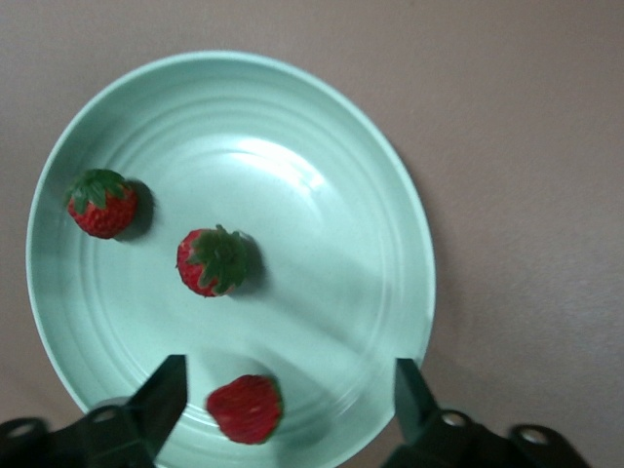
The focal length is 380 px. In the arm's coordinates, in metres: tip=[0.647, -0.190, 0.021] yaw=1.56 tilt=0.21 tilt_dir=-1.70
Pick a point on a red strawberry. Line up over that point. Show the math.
Red strawberry: pixel (246, 409)
Spot straight below the gripper: (301, 365)
Offset right in the picture ≈ -0.023 m
Offset up in the picture ≈ -0.016 m
Picture right, in the arm's axes = (cos(yaw), sin(yaw)) = (cos(1.56), sin(1.56)) = (0.011, 1.000)
Picture up, in the arm's axes = (-sin(yaw), cos(yaw)) = (-1.000, 0.011)
Move = offset right × picture right + offset up × picture up = -0.023 × (0.011, 1.000) + (-0.016) × (-1.000, 0.011) = (0.016, -0.023) m
Target = tip + move = (0.647, -0.190) + (0.016, -0.023) = (0.663, -0.213) m
Distance to move = √(0.016² + (-0.023)²) = 0.028 m
Already lined up (within 0.02 m)? 0.028 ≥ 0.02, so no
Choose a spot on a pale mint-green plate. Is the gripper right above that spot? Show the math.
Pale mint-green plate: pixel (239, 141)
Spot straight below the gripper: (301, 365)
Offset right in the picture ≈ -0.027 m
Offset up in the picture ≈ 0.108 m
Picture right, in the arm's axes = (cos(yaw), sin(yaw)) = (cos(1.56), sin(1.56)) = (0.011, 1.000)
Picture up, in the arm's axes = (-sin(yaw), cos(yaw)) = (-1.000, 0.011)
Move = offset right × picture right + offset up × picture up = -0.027 × (0.011, 1.000) + 0.108 × (-1.000, 0.011) = (-0.108, -0.026) m
Target = tip + move = (0.647, -0.190) + (-0.108, -0.026) = (0.539, -0.216) m
Distance to move = √((-0.108)² + (-0.026)²) = 0.111 m
Lined up (within 0.02 m)? 0.111 ≥ 0.02, so no
